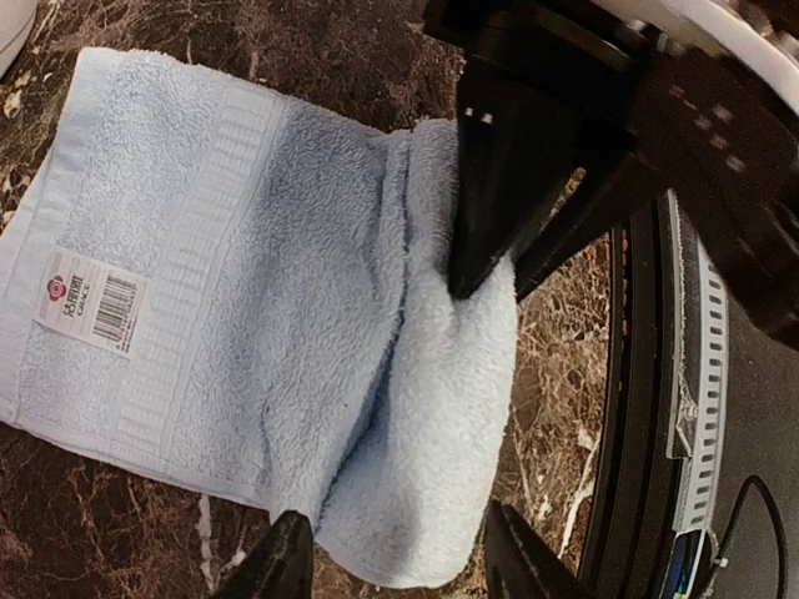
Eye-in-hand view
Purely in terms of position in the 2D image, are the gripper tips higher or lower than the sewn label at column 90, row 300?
lower
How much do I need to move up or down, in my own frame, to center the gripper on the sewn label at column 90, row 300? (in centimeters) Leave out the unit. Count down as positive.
-3.4
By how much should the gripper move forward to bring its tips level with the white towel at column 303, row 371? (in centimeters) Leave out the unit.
6.3
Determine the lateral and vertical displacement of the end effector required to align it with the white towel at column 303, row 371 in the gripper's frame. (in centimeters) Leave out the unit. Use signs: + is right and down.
[-3.3, -0.4]
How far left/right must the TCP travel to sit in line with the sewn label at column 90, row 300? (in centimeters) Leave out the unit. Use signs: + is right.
-11.3
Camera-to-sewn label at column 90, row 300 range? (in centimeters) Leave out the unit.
13.2
